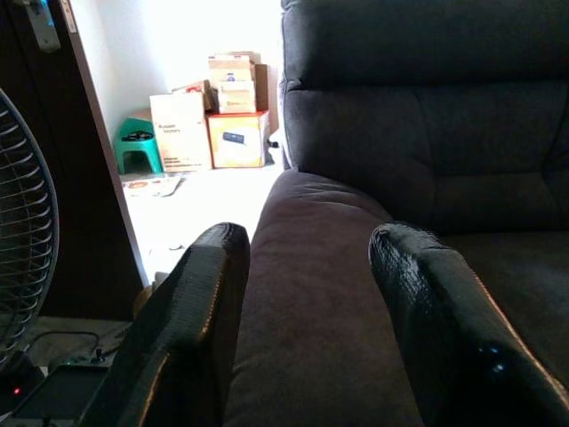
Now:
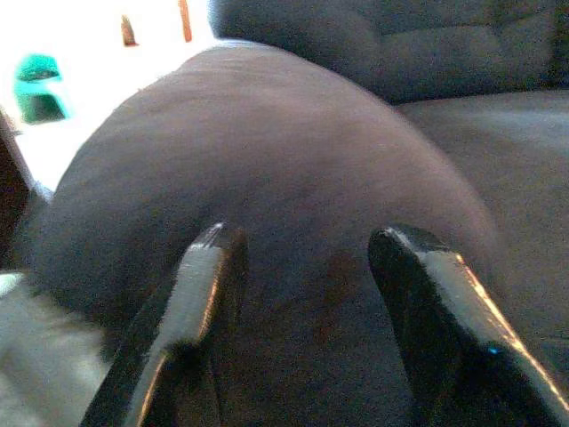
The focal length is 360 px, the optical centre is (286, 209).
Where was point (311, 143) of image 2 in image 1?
[372, 393]
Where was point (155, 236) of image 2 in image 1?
out of view
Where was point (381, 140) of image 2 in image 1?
hidden
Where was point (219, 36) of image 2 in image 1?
[300, 170]
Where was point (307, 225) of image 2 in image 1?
out of view
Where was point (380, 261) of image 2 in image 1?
on the gripper
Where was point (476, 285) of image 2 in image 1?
on the gripper
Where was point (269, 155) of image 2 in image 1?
[347, 403]
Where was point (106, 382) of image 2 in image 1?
on the gripper
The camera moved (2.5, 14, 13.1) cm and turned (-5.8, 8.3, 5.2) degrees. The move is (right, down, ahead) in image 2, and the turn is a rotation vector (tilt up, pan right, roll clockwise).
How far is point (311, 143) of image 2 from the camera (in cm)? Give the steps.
In image 1: (372, 393)
Lens distortion: small
With the camera's turn undone = (372, 393) rotated by (5.8, -8.3, -5.2) degrees = (329, 340)
Disparity in y = 340 - 143 = 197 px
Pixels from centre = 340 - 209 = 131 px
Depth = (focal length · move down - pixels from centre · move ahead) / disparity = (360 · 14 - 131 · 13.1) / 197 = (5040 - 1716.1) / 197 = 3323.9 / 197 = 16.9 cm
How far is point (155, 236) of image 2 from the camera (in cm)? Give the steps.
In image 1: out of view, so can't triangulate
Estimated depth ≈ 14.0 cm
